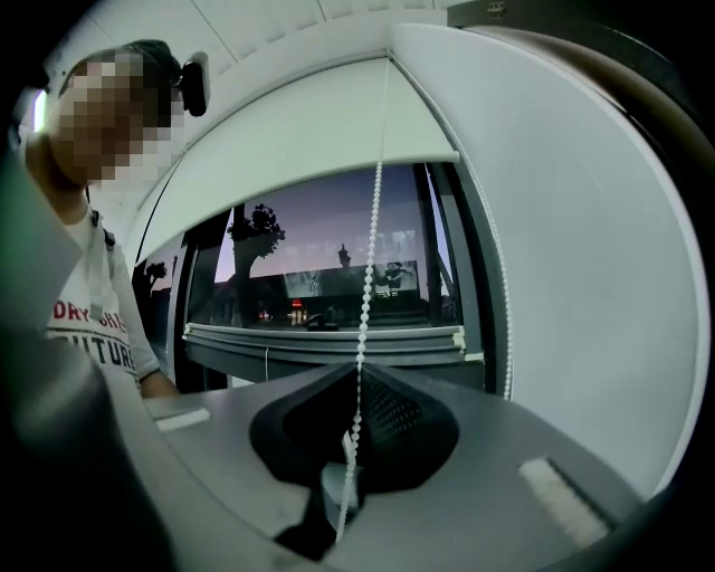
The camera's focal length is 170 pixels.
Depth comparison between the pale rail located at [325, 332] and the spot at pixel [486, 270]: which is farther? Tell me briefly. That would be the pale rail located at [325, 332].
how far is the pale rail located at [325, 332] from the spot at pixel [474, 178] in real life
In millimetres, please. Roughly is fine. Tell me briefly. Straight line: 424 mm.
What is the depth value of the spot at pixel [474, 178] in millimetres? Roughly is fine. Tell me briefly. 263 mm, roughly.
